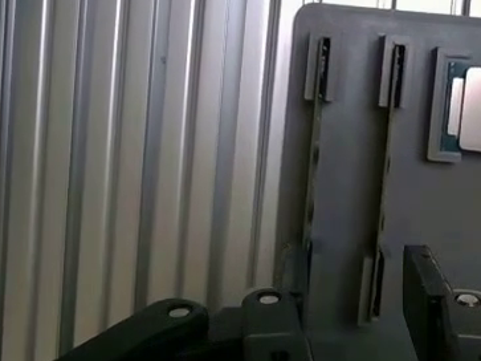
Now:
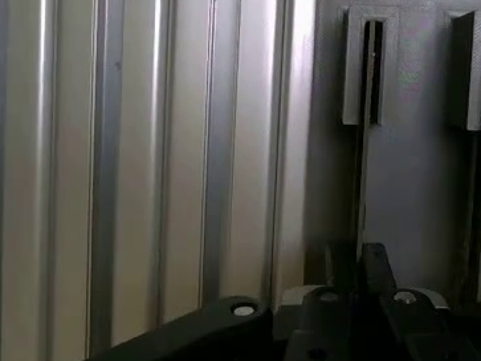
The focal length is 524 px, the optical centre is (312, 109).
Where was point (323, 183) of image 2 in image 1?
[294, 140]
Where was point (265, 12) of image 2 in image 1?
[260, 29]
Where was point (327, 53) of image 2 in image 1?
[299, 57]
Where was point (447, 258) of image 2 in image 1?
[371, 190]
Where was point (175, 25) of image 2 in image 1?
[202, 36]
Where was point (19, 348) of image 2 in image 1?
[93, 242]
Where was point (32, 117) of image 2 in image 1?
[108, 92]
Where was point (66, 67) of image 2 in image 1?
[131, 60]
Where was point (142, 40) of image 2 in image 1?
[181, 44]
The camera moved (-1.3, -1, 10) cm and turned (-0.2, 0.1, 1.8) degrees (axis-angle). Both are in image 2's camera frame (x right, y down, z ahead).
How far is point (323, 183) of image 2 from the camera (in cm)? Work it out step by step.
Same point in image 1: (294, 140)
Lens distortion: small
Without the rotation = (294, 140) rotated by (0.2, -0.1, -1.8) degrees = (294, 139)
Shift in y = 139 − 183 = -44 px
Pixels from centre = 139 − 109 = 30 px
Depth = (focal length × move down − pixels from centre × move ahead) / shift = (524 × (-1) − 30 × 10) / (-44) = (-524 − 300) / (-44) = -824 / (-44) = 18.7 cm
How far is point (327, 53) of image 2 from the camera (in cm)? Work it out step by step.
Same point in image 1: (299, 57)
Lens distortion: small
Without the rotation = (299, 57) rotated by (0.2, -0.1, -1.8) degrees = (296, 56)
Shift in x = 296 − 327 = -31 px
Pixels from centre = 296 − 312 = -16 px
Depth = (focal length × move right − pixels from centre × move ahead) / shift = (524 × (-1.3) − (-16) × 10) / (-31) = (-681.2 − (-160)) / (-31) = -521.2 / (-31) = 16.8 cm
